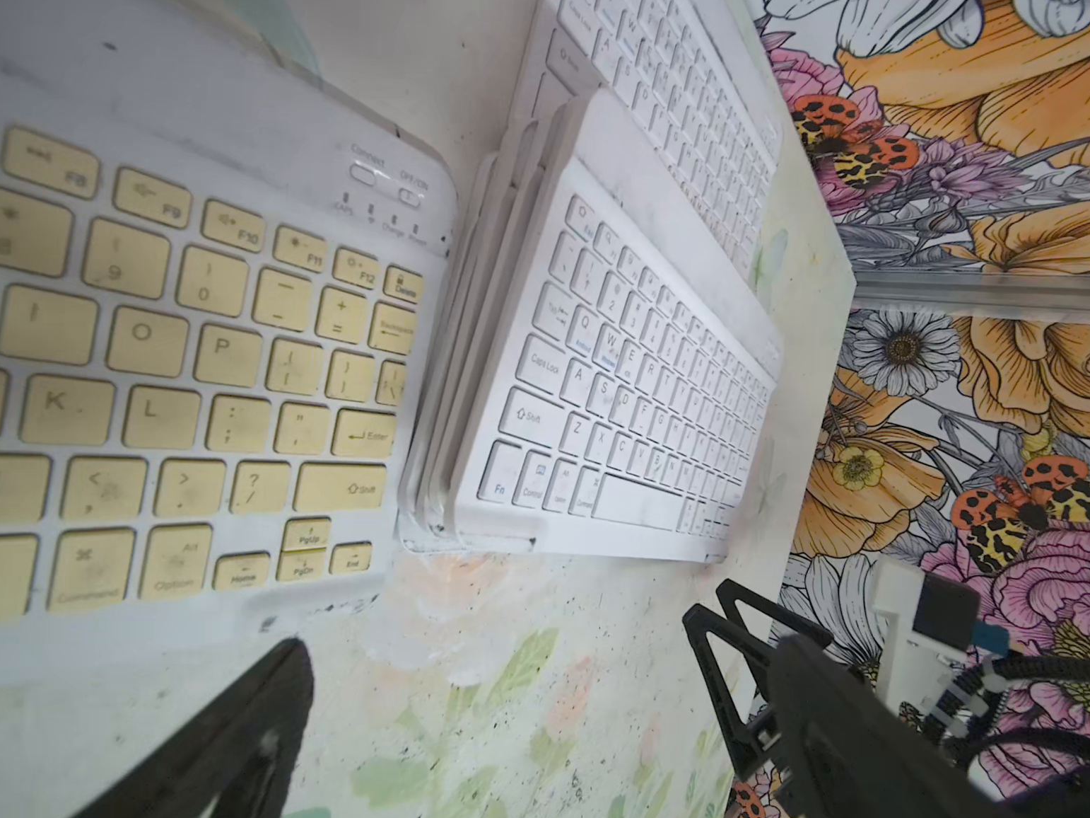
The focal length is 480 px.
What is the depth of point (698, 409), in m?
0.255
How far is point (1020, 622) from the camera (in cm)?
54.8
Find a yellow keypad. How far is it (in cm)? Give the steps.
Location: (142, 354)
Edges: (142, 373), (153, 313)
Apparent size = √((153 - 142)² + (373 - 313)²) = 61 px
Real size ≈ 1.4 cm
Distance from the camera = focal length × real size / apparent size = 480 × 1.4 / 61 = 11.0 cm
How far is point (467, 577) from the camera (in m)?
0.212
